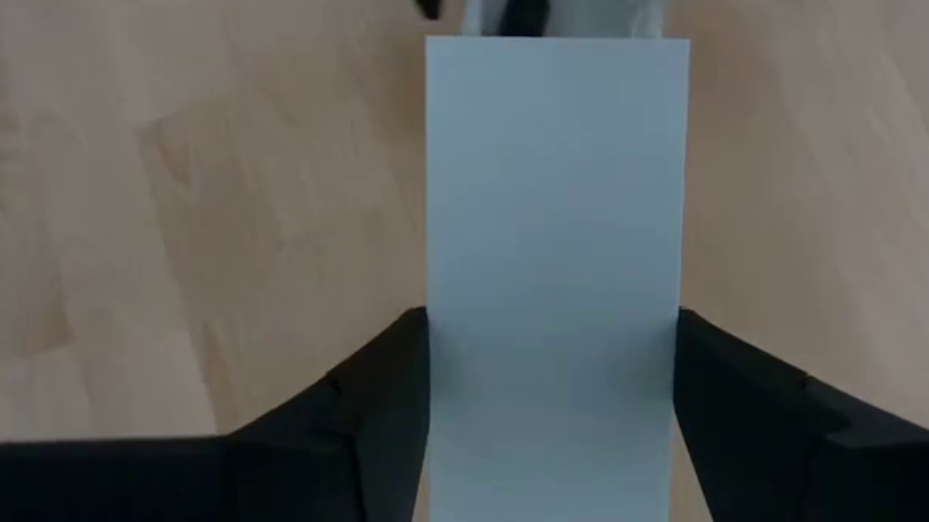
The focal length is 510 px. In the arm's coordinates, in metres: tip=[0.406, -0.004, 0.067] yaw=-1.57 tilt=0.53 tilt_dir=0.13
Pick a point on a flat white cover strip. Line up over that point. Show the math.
Flat white cover strip: pixel (557, 224)
Where the gripper would land: (544, 328)
Error right in the picture ≈ 0.003 m
Error up in the picture ≈ 0.019 m
Picture right, in the arm's axes = (cos(yaw), sin(yaw)) = (cos(-1.57), sin(-1.57)) = (0.001, -1.000)
Picture up, in the arm's axes = (-sin(yaw), cos(yaw)) = (1.000, 0.001)
Move = error right × picture right + error up × picture up = 0.003 × (0.001, -1.000) + 0.019 × (1.000, 0.001) = (0.019, -0.003) m
Goal = tip + move = (0.406, -0.004) + (0.019, -0.003) = (0.425, -0.007) m
Length of the move = √(0.019² + (-0.003)²) = 0.019 m
Lined up to begin with (within 0.02 m)? 0.019 < 0.02, so yes
